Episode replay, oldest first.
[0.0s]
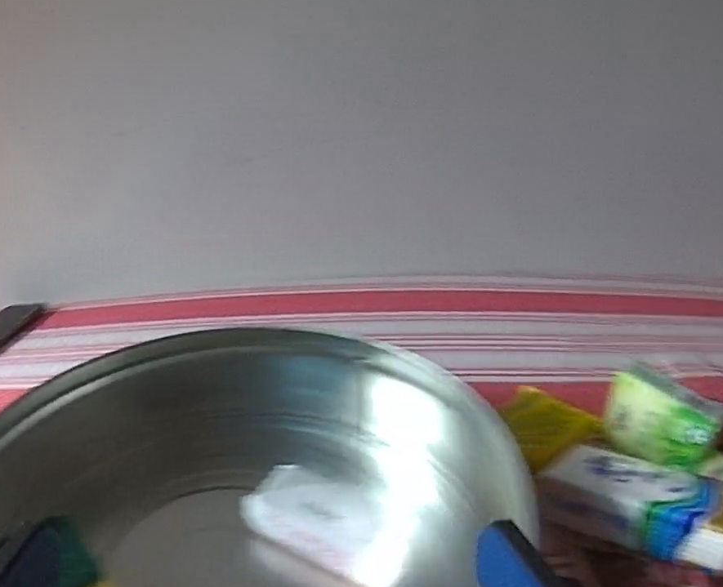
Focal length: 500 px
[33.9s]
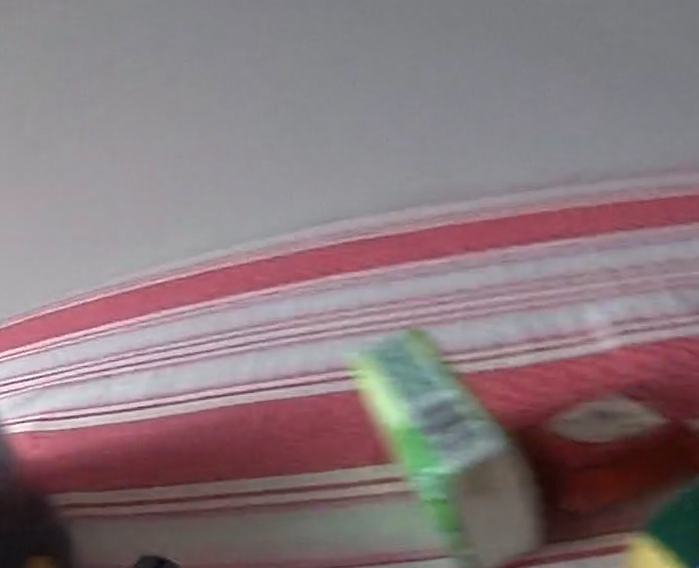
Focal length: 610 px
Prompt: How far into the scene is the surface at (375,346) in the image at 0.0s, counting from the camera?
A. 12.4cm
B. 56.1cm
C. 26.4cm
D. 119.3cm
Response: C

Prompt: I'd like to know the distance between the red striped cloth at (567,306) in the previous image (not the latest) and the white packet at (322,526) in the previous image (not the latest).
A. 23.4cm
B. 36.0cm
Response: B

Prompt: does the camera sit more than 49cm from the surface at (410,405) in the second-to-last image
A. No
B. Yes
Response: A

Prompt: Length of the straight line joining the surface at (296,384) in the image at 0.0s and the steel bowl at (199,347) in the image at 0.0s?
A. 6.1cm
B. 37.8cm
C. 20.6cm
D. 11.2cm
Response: A

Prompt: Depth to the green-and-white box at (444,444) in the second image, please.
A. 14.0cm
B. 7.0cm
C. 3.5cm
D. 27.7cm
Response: A

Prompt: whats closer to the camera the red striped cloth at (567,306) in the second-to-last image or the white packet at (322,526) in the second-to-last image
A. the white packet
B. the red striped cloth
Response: A

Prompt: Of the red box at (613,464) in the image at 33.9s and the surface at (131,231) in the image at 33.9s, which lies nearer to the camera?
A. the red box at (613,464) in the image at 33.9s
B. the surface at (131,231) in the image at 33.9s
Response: A

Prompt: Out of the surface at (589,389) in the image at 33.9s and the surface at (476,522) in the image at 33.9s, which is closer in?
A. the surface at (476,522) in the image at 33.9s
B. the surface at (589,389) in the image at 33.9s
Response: A

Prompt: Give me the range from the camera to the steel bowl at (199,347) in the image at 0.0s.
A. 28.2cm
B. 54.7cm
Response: A

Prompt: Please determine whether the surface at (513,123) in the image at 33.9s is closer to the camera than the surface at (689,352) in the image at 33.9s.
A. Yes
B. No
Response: B

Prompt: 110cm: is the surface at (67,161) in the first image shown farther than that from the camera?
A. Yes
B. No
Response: B

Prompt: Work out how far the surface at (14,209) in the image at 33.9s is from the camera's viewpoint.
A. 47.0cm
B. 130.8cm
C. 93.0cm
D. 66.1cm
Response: A

